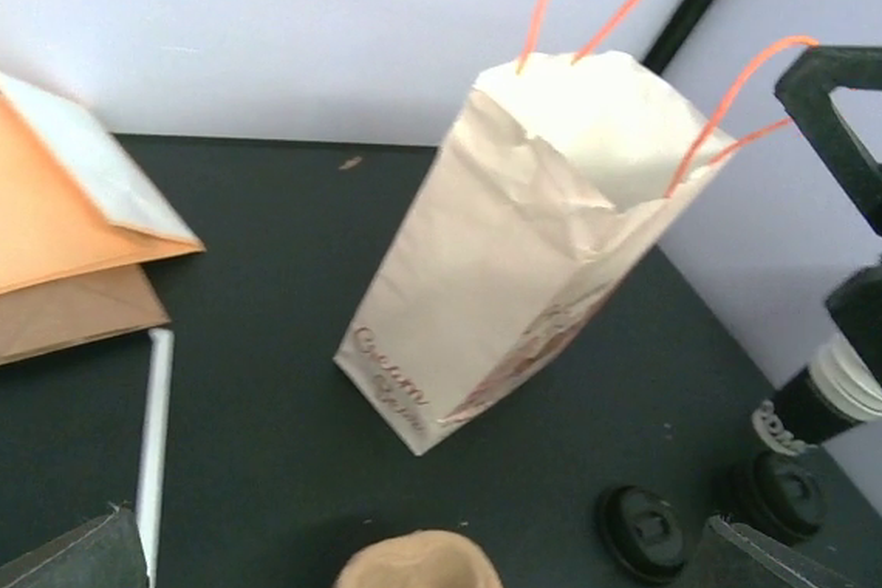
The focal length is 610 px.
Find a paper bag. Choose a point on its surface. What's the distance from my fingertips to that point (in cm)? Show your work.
Where the fingertips would meet: pixel (421, 552), depth ≈ 9.6 cm
Paper bag: pixel (559, 234), depth ≈ 32.9 cm
Forward = object depth − fingertip depth = 32.9 − 9.6 = 23.3 cm
Right of the fingertips ≈ 7.6 cm
Down from the fingertips ≈ -9.2 cm
Total distance = √(forward² + right² + down²) = √(23.3² + 7.6² + (-9.2)²) = 26.2 cm
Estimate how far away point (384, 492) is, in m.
0.464
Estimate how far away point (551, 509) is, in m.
0.510
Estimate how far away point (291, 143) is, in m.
0.692
